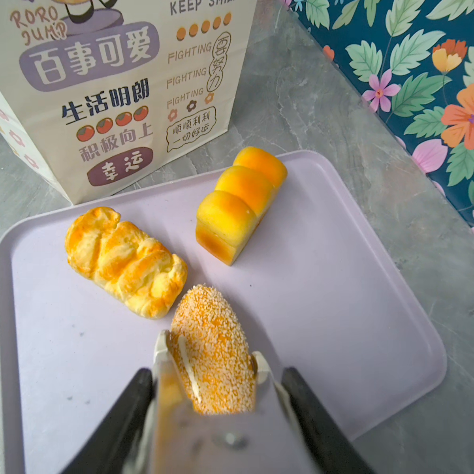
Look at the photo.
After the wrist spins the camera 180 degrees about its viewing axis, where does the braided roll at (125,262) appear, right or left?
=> right
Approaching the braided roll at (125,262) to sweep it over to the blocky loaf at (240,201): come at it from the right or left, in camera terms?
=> left
